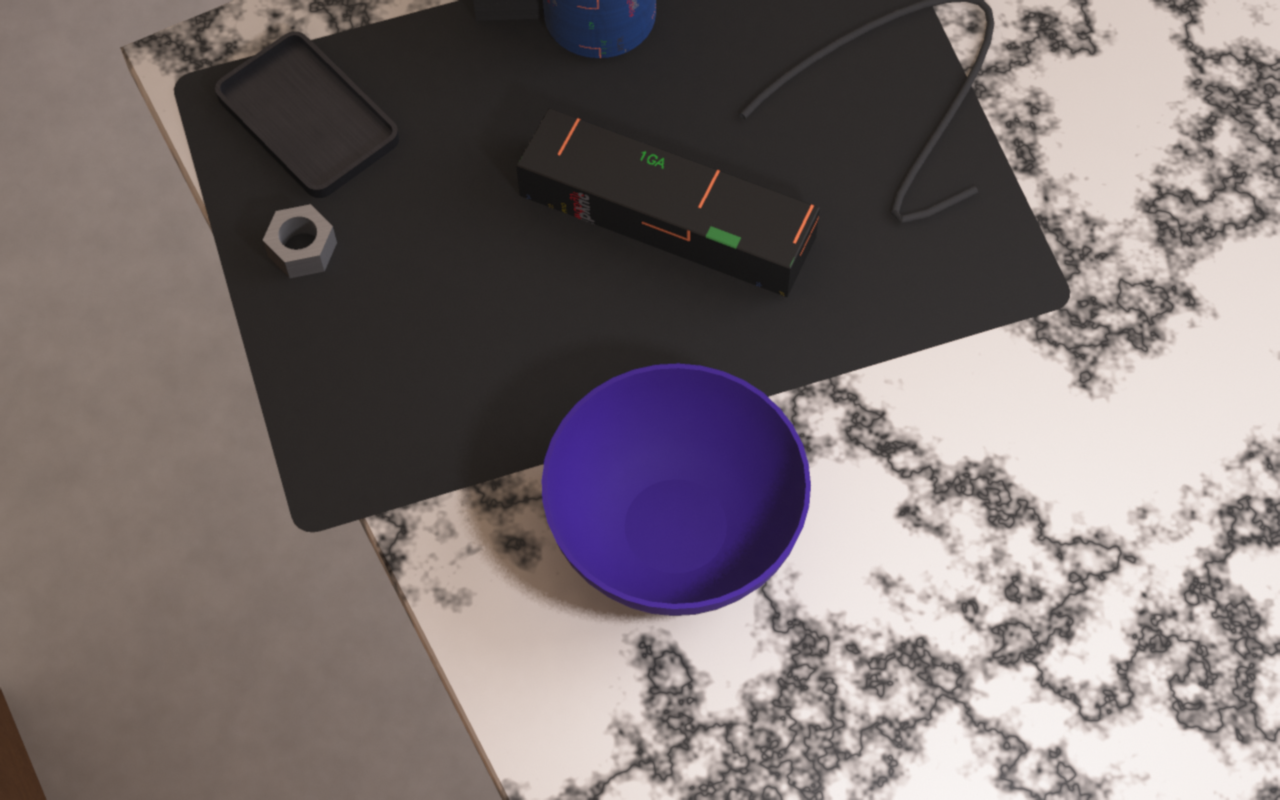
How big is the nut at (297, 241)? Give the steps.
Actual size ≈ 4.3 cm
Edges: (266, 248), (334, 234)
Size in pixels = √((334 − 266)² + (248 − 234)²) = 69 px
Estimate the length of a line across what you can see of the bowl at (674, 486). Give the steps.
Actual size ≈ 15.0 cm
Edges: (585, 397), (767, 579)
Size in pixels = √((767 − 585)² + (579 − 397)²) = 257 px
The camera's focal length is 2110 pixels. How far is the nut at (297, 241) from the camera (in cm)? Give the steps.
Depth = focal length × actual size ÷ size in pixels = 2110 × 4.3 ÷ 69 = 131.5 cm
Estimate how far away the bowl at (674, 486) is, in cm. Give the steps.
Depth = focal length × actual size ÷ size in pixels = 2110 × 15.0 ÷ 257 = 123.2 cm
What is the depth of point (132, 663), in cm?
214.8
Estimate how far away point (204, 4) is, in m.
2.524
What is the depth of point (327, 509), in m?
1.268
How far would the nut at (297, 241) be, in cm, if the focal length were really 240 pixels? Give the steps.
Depth = focal length × actual size ÷ size in pixels = 240 × 4.3 ÷ 69 = 15.0 cm
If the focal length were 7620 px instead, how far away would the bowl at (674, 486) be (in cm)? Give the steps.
Depth = focal length × actual size ÷ size in pixels = 7620 × 15.0 ÷ 257 = 444.7 cm
